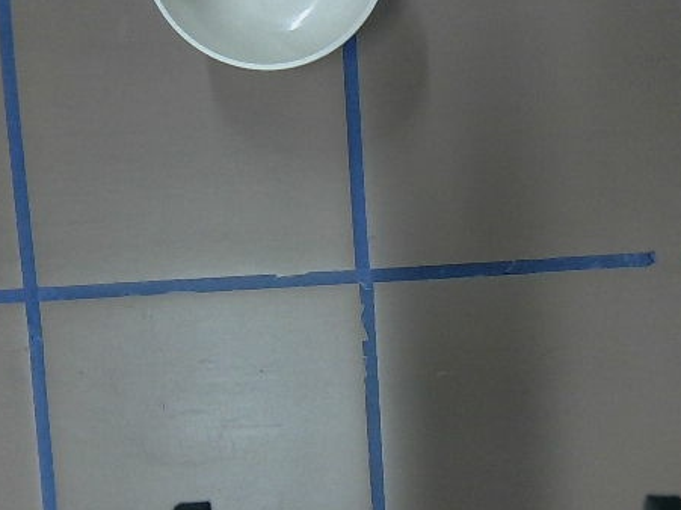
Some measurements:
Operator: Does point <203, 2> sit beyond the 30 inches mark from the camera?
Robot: Nope
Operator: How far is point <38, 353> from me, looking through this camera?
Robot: 20.2 inches
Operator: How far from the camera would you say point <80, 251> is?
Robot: 20.0 inches
